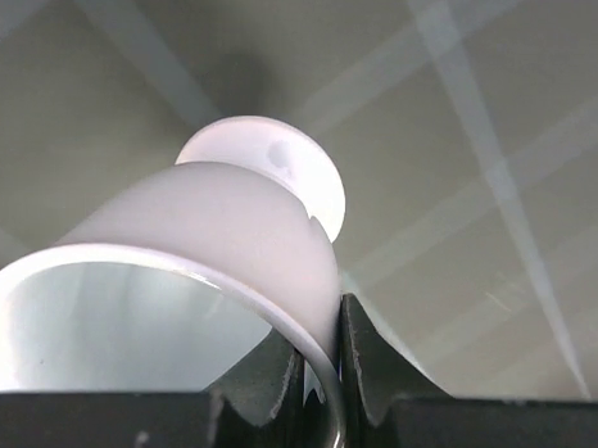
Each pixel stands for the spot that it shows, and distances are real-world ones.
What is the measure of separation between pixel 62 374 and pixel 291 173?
89mm

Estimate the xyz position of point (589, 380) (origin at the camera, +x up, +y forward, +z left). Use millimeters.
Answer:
(-149, 453, -277)

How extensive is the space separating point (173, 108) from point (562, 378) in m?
0.411

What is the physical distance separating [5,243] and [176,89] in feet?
0.343

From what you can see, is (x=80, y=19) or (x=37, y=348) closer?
(x=37, y=348)

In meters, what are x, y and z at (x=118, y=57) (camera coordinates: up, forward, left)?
(0.065, 0.202, 0.070)

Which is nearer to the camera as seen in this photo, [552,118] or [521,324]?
[552,118]

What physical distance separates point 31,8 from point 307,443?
17.5 cm

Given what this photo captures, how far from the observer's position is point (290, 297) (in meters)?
0.105

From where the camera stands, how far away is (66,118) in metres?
0.209

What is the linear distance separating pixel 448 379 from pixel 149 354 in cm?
29.9

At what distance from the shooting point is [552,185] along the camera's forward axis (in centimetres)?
29.9

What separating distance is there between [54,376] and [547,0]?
25.3cm

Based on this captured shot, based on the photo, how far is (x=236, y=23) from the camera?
0.205m

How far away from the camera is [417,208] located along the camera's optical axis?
0.924 ft

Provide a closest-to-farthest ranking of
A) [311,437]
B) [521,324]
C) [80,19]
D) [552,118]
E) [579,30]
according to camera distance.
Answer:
[311,437], [80,19], [579,30], [552,118], [521,324]

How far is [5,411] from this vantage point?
3.5cm

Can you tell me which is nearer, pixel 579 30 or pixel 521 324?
pixel 579 30

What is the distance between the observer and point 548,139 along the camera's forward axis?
278 millimetres

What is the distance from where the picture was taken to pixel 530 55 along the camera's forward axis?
247 mm

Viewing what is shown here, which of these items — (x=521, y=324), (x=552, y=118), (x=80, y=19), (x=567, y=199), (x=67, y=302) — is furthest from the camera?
(x=521, y=324)

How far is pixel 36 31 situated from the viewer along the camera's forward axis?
190 millimetres

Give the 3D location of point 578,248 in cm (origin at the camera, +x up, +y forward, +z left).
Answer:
(-1.7, 33.9, -19.6)
